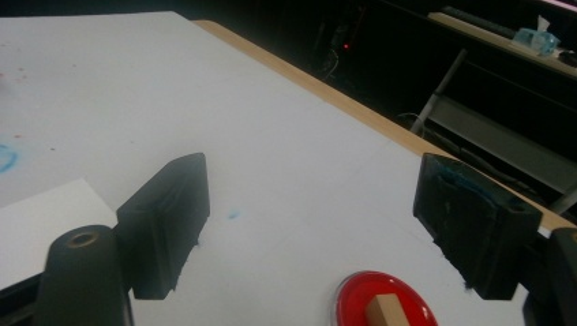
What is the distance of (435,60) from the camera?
4.887 ft

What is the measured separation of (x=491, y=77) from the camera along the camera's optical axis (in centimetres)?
136.8

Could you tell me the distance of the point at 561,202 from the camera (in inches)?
53.20

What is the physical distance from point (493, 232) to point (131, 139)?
1.020 ft

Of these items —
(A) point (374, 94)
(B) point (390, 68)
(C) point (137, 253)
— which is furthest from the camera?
(A) point (374, 94)

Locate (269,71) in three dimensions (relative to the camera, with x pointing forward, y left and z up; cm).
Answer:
(50.6, 3.2, 15.6)

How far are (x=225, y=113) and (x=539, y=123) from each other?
155.3cm

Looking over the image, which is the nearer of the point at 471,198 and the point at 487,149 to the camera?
the point at 471,198

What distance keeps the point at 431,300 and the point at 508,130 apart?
1.522m

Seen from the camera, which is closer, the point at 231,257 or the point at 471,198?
the point at 471,198

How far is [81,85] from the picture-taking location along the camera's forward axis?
0.345 m

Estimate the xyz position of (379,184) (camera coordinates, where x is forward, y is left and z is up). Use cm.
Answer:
(34.5, -10.6, -2.5)

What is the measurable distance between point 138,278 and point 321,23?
1.891 metres

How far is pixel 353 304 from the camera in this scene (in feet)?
0.687

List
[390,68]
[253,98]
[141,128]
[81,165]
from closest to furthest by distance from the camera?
[81,165], [141,128], [253,98], [390,68]

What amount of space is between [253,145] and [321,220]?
0.393 feet

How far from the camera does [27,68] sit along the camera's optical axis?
0.343 meters

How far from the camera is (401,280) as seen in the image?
25.1cm

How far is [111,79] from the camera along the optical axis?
0.368 meters

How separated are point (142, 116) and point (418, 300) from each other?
0.322m

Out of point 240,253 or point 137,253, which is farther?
point 240,253

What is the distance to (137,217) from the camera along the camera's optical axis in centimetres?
6.3

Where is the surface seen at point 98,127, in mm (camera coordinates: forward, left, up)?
(299, 192, 36)
